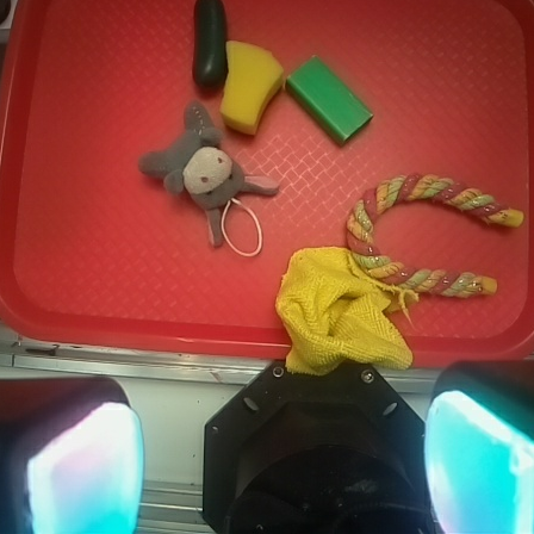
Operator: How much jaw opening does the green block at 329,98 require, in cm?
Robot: Approximately 3.2 cm.
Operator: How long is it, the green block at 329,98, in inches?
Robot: I make the green block at 329,98 about 2.4 in.
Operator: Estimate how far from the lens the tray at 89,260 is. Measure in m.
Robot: Roughly 0.283 m from the viewpoint.
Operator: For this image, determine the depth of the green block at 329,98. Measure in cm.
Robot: 27.1 cm or so.
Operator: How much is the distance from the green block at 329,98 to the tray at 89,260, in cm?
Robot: Approximately 20.6 cm.
